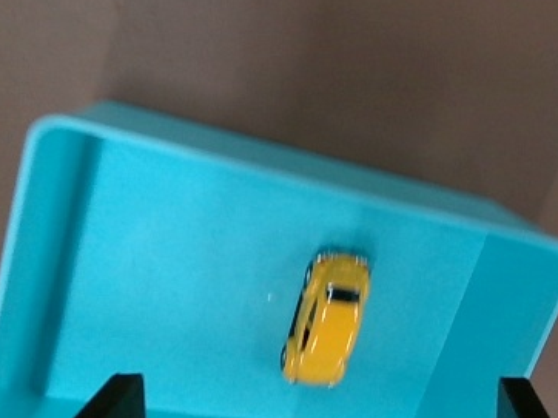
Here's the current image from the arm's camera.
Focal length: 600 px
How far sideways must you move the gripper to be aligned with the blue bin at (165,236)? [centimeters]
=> left: 12.3 cm
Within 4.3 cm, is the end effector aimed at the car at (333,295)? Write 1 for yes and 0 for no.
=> 0
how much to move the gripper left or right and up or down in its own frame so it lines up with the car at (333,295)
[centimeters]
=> left: 0.9 cm, down: 5.3 cm
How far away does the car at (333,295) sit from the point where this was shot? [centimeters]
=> approx. 42.0 cm
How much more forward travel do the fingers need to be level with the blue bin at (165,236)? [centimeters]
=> approx. 24.3 cm
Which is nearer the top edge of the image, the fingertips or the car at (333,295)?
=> the car at (333,295)
